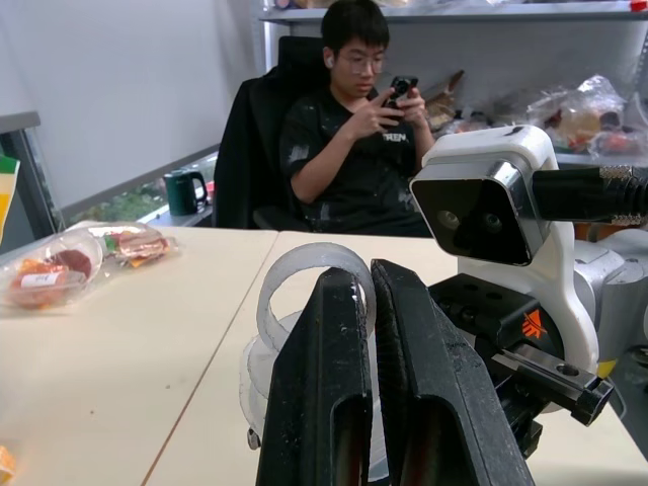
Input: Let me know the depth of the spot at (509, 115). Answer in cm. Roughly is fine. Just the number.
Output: 148
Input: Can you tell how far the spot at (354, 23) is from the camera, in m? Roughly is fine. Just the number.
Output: 1.02
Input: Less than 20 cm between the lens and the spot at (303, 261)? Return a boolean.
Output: true
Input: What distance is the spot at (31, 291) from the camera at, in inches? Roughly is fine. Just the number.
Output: 18
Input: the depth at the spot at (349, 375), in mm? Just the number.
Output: 61
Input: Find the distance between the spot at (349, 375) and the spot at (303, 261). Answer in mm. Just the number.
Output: 41
